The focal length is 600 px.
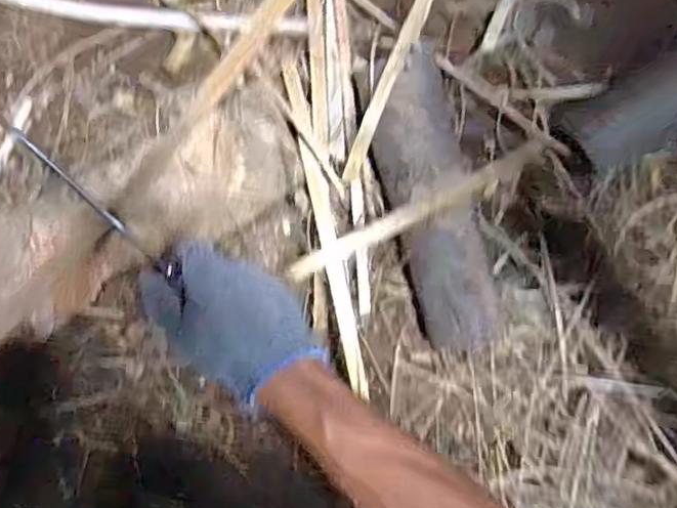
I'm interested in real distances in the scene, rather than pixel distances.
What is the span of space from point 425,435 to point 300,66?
376 mm

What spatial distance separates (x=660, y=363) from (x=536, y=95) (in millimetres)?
287

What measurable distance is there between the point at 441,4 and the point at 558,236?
0.259 metres

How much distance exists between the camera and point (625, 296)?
25.68 inches

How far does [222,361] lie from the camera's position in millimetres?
437

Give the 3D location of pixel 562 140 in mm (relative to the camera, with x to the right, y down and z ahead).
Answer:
(224, -118, 649)

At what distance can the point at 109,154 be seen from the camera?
1.686 ft

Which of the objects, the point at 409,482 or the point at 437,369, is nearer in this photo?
the point at 409,482

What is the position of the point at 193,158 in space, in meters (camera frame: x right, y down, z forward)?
(-0.131, -0.086, 0.518)

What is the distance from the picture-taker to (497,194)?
625 mm

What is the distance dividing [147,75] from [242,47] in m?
0.094

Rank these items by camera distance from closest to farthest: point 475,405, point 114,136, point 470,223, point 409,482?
point 409,482 < point 114,136 < point 470,223 < point 475,405

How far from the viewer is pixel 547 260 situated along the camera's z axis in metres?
0.634

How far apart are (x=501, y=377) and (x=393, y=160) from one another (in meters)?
0.245

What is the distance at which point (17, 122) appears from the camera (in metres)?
0.499

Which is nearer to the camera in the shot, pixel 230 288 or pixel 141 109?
pixel 230 288

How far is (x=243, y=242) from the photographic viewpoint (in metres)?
0.564

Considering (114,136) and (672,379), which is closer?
(114,136)

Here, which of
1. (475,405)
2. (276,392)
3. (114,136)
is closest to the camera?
(276,392)

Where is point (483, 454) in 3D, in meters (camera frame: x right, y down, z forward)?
(0.135, 0.191, 0.633)

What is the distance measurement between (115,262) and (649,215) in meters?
0.527

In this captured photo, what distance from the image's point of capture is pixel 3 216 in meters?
0.494

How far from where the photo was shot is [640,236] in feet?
2.146
